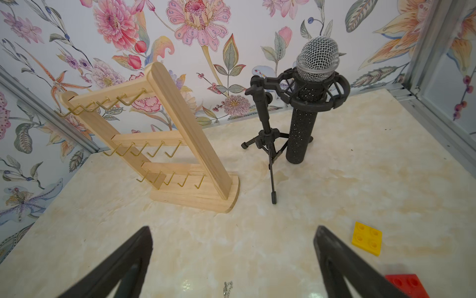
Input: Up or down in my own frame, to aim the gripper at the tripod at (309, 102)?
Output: Shift up.
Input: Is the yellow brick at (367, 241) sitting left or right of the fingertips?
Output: Right, that's it.
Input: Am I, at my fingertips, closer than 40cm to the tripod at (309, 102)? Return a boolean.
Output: True
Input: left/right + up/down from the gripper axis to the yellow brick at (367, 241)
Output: Move the gripper 19.5cm right and 14.0cm down.
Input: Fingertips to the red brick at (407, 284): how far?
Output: 25.4cm, roughly.
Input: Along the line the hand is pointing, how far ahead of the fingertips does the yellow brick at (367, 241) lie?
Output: Still 9.6cm.
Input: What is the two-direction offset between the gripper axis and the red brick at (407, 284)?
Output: You'd move 20.7cm right and 14.1cm down.
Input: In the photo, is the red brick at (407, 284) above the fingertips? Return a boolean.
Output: False.
